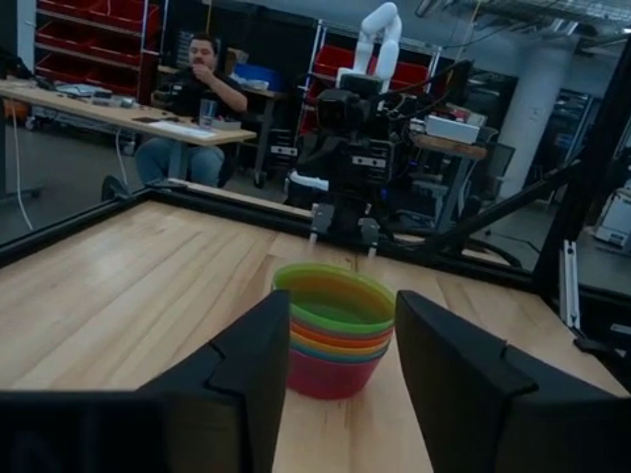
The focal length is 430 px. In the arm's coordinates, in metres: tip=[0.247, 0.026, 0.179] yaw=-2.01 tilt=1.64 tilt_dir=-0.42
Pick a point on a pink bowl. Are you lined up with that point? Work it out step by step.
Pink bowl: pixel (325, 380)
Where the gripper would land if it went straight down: below the picture
Offset right in the picture ≈ 0.038 m
Offset up in the picture ≈ 0.213 m
Picture right, in the arm's axes = (cos(yaw), sin(yaw)) = (cos(-2.01), sin(-2.01)) = (-0.425, -0.905)
Picture up, in the arm's axes = (-sin(yaw), cos(yaw)) = (0.905, -0.425)
Move = offset right × picture right + offset up × picture up = 0.038 × (-0.425, -0.905) + 0.213 × (0.905, -0.425) = (0.177, -0.125) m
New position = tip + move = (0.247, 0.026) + (0.177, -0.125) = (0.424, -0.099) m
Distance to move = √(0.177² + (-0.125)²) = 0.217 m
Lined up (within 0.02 m)? 0.217 ≥ 0.02, so no
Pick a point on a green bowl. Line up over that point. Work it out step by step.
Green bowl: pixel (342, 302)
Where the gripper would land if it went straight down: below the picture
Offset right in the picture ≈ 0.049 m
Offset up in the picture ≈ 0.302 m
Picture right, in the arm's axes = (cos(yaw), sin(yaw)) = (cos(-2.01), sin(-2.01)) = (-0.425, -0.905)
Picture up, in the arm's axes = (-sin(yaw), cos(yaw)) = (0.905, -0.425)
Move = offset right × picture right + offset up × picture up = 0.049 × (-0.425, -0.905) + 0.302 × (0.905, -0.425) = (0.252, -0.173) m
New position = tip + move = (0.247, 0.026) + (0.252, -0.173) = (0.499, -0.147) m
Distance to move = √(0.252² + (-0.173)²) = 0.306 m
Lined up before moving (within 0.02 m)? 0.306 ≥ 0.02, so no
